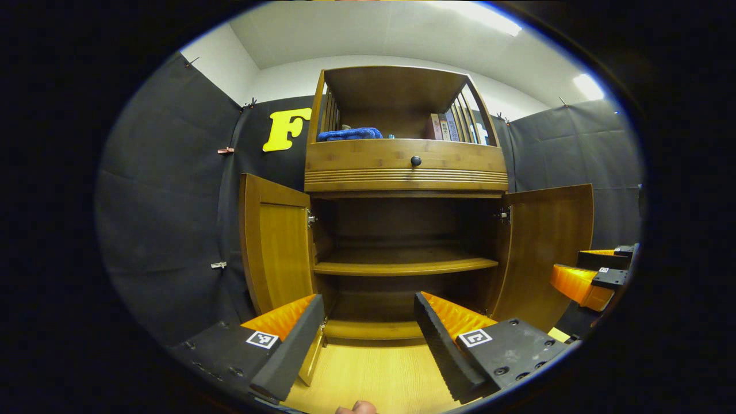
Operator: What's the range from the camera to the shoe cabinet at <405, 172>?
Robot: 43.9 centimeters.
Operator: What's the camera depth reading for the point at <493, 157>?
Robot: 41.2 centimeters.
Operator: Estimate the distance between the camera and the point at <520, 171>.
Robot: 93.7 centimeters.
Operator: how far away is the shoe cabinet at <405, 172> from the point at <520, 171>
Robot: 113.1 centimeters.
